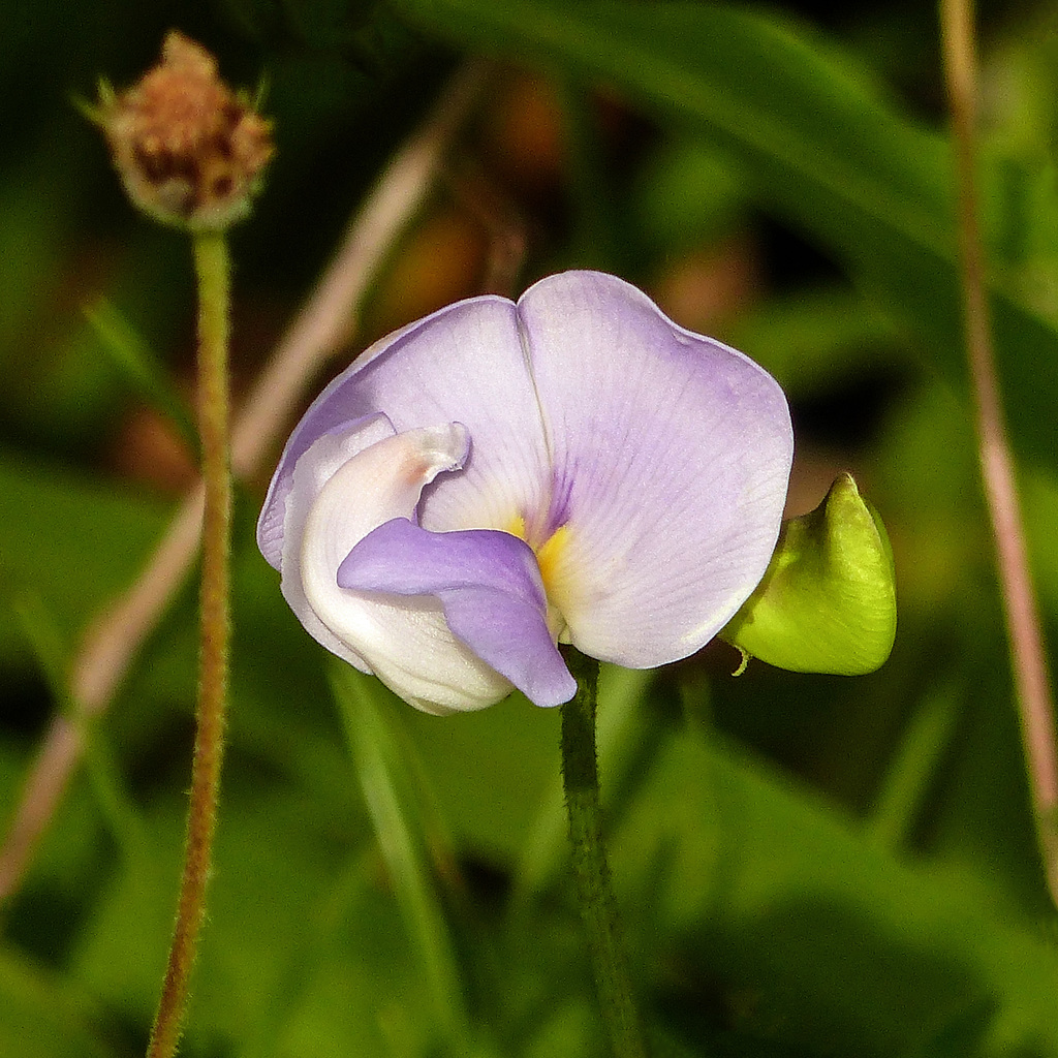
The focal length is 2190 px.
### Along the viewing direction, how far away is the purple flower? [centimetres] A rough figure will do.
10

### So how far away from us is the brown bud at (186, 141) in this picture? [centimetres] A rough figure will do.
10

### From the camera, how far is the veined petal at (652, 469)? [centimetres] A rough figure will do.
10

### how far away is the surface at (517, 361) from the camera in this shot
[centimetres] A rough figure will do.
10

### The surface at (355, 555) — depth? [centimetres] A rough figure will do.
10

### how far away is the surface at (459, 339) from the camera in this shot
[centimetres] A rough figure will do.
10

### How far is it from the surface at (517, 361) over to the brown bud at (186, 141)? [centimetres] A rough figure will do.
2

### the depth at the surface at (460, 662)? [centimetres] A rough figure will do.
10

